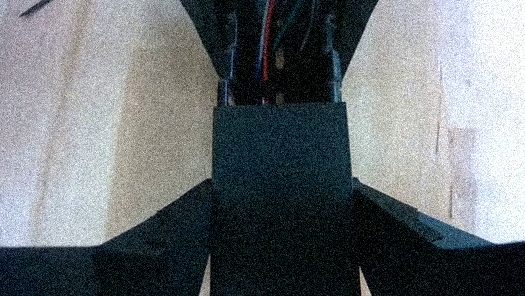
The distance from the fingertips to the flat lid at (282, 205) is 2 cm.
